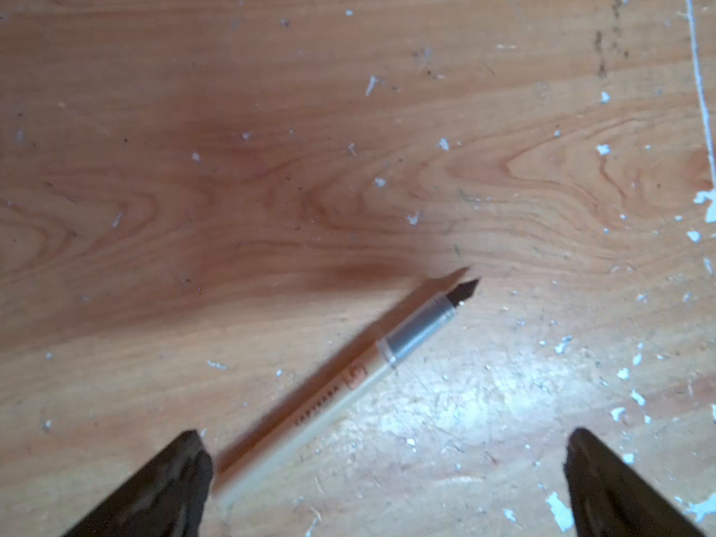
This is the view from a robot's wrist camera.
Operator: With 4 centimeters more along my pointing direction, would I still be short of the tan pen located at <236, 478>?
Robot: No.
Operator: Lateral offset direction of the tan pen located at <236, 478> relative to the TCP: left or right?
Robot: It's left for the tan pen located at <236, 478>.
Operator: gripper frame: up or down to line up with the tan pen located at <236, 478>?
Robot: Move the gripper down.
